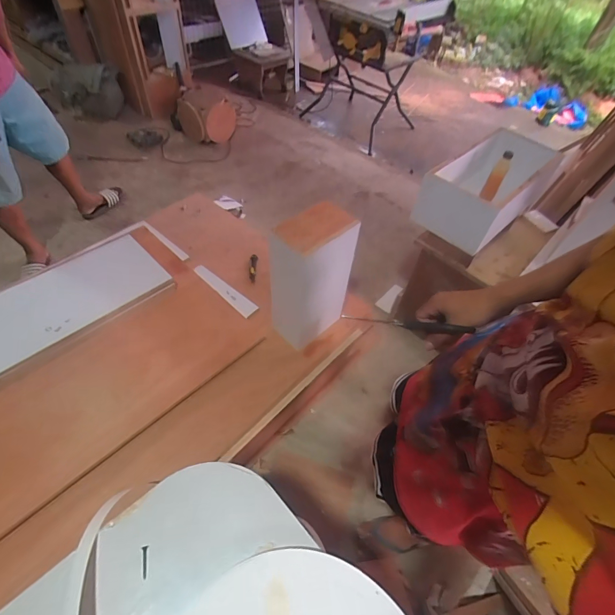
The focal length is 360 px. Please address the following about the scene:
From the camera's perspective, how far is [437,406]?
0.505 metres

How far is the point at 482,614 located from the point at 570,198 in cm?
173.3

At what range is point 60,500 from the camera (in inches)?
42.44

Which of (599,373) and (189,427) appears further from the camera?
(189,427)

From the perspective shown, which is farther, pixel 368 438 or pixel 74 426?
pixel 368 438

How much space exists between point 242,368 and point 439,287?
848 mm

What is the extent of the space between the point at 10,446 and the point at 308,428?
3.203 feet

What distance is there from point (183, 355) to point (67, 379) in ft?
1.291

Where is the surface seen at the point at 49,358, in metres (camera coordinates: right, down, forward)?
(-0.914, 0.179, 1.265)

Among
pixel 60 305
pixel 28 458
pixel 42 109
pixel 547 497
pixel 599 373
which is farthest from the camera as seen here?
pixel 42 109

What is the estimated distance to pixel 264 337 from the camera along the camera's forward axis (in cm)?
145.6

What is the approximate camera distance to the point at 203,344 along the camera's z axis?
143.1 centimetres

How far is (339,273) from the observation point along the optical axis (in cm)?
127.5

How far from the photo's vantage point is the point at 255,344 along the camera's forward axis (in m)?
1.433

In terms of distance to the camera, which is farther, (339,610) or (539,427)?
(339,610)

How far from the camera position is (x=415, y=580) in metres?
1.097

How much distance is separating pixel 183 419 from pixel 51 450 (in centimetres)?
42.4

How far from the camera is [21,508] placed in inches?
41.09

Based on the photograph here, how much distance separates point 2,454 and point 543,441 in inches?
56.93

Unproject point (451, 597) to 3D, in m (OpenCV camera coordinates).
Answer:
(0.441, 0.888, 1.093)

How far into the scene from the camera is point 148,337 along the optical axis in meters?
1.394

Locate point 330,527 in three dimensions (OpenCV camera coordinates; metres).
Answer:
(0.073, 0.703, 1.142)

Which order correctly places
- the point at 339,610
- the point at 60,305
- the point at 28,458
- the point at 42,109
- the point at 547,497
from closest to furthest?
the point at 547,497, the point at 339,610, the point at 28,458, the point at 60,305, the point at 42,109
